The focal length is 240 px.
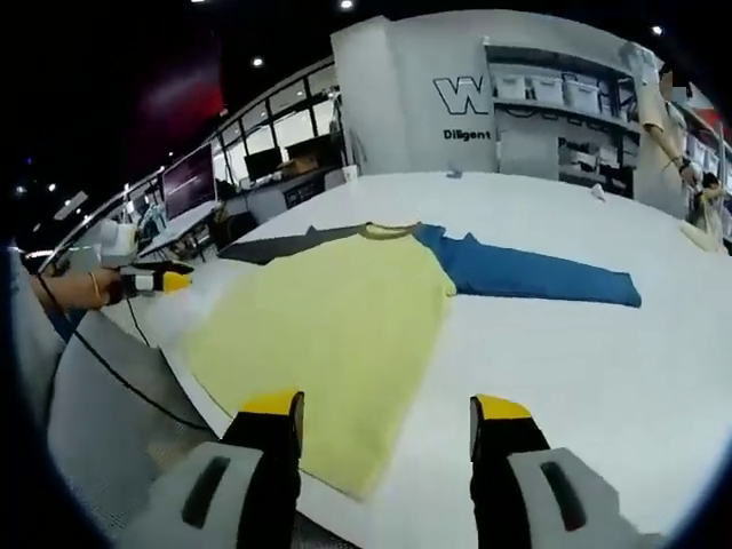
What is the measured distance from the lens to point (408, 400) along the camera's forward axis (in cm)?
18.8

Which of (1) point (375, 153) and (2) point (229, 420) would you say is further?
(1) point (375, 153)

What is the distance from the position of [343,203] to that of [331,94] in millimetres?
3457

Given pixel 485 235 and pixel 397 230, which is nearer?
pixel 485 235

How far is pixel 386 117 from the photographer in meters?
2.176

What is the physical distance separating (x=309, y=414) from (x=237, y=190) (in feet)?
10.676

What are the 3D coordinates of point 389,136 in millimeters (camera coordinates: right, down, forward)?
(99, -1650, 2304)

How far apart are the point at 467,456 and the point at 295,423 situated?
0.134m

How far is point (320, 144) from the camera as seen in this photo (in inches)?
121.44

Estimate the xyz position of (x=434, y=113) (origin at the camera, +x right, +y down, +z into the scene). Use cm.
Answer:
(59.9, -193.0, 215.8)

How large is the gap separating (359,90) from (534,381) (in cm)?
298.5

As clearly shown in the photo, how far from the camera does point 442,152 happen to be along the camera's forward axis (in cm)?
240.5

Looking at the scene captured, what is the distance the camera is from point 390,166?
2516mm

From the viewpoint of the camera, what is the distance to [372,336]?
258 mm

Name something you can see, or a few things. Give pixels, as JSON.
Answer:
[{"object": "black cable", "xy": [126, 383]}]

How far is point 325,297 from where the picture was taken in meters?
0.333

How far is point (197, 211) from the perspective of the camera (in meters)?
0.655

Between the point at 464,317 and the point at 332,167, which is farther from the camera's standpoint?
the point at 332,167
